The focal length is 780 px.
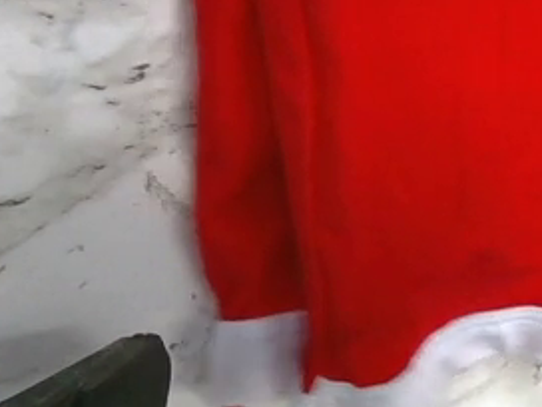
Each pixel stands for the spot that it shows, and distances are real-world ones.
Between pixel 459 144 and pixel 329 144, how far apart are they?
0.035 meters

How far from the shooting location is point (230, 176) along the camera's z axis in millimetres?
164

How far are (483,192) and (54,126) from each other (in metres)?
0.095

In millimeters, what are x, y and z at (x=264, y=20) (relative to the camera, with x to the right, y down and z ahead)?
(-1, -35, 155)

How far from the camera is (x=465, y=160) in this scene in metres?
0.179

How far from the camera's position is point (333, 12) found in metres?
0.157

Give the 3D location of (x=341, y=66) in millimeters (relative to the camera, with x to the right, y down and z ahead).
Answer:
(15, -27, 160)

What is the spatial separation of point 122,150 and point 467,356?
0.095 metres

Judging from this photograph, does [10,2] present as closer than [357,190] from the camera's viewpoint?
Yes

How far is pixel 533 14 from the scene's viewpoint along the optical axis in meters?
0.180

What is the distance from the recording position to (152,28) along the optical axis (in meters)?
0.155

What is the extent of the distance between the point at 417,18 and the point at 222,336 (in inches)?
3.14

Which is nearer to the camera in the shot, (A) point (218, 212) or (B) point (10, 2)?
(B) point (10, 2)

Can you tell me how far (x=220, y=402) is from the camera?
0.183m

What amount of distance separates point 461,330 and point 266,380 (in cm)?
5.1

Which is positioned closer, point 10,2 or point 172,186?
point 10,2

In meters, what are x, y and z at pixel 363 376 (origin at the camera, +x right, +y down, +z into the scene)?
(0.021, 0.039, 0.174)

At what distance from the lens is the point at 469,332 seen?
0.189 metres

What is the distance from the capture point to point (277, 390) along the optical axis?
0.574 feet

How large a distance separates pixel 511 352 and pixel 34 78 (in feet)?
0.425

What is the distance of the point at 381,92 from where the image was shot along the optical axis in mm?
166
